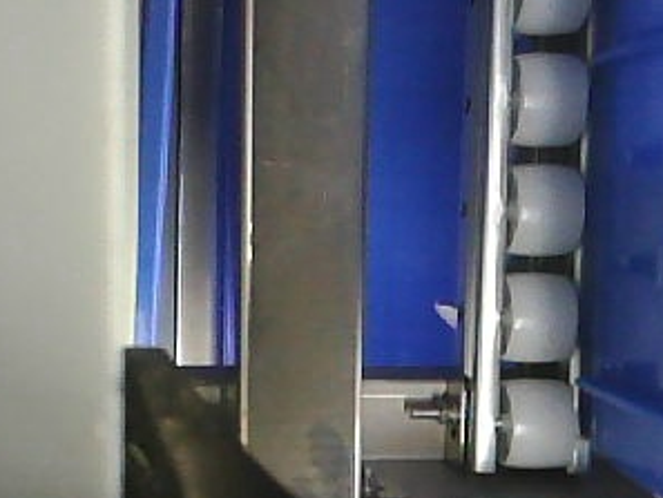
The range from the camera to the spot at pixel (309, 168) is 31 centimeters.
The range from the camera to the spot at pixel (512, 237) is 35 centimeters.
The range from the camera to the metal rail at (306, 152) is 31 centimeters.
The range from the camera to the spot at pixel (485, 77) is 36 centimeters.
